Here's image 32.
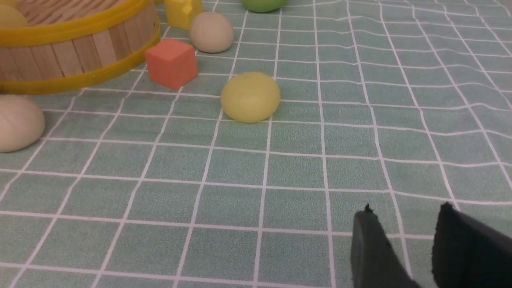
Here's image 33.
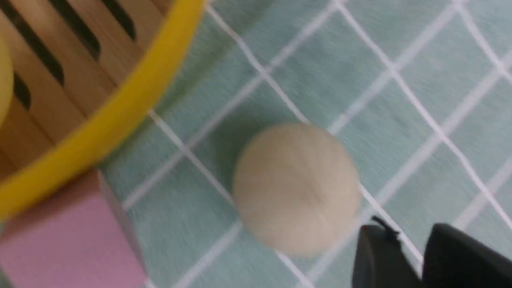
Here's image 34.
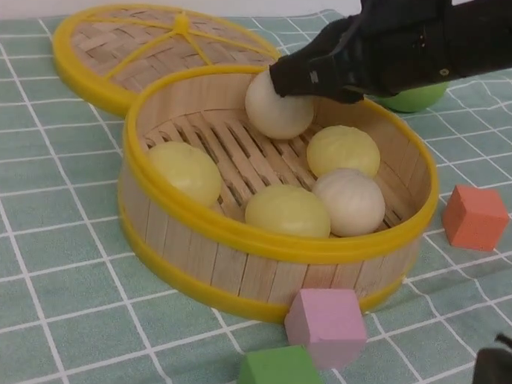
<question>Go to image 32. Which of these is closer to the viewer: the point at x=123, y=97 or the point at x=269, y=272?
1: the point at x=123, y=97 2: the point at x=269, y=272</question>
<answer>2</answer>
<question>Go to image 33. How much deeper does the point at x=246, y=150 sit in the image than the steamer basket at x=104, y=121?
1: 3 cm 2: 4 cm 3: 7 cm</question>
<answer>3</answer>
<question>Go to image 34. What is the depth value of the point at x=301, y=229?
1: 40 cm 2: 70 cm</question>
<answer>1</answer>
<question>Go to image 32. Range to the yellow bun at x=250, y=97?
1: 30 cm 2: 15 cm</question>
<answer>1</answer>
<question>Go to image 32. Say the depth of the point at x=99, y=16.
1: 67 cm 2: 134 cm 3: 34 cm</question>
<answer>3</answer>
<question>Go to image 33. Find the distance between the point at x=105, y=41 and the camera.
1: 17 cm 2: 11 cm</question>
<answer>1</answer>
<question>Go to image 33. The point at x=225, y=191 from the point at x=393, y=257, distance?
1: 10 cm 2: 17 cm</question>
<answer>1</answer>
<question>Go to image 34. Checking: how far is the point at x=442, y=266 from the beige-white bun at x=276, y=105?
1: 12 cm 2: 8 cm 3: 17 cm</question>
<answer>3</answer>
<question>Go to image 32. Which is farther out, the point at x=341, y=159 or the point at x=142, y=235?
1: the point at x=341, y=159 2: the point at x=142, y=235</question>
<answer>1</answer>
